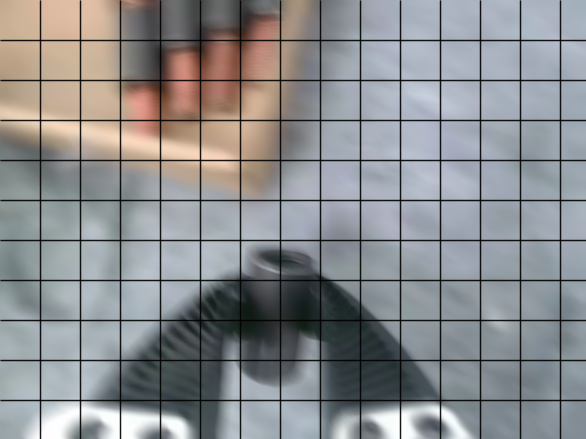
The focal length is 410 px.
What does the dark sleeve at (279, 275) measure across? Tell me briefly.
That'd be about 1.8 cm.
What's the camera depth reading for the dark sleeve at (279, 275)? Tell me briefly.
It's roughly 11.4 cm from the lens.
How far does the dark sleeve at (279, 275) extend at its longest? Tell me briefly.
around 4.0 cm
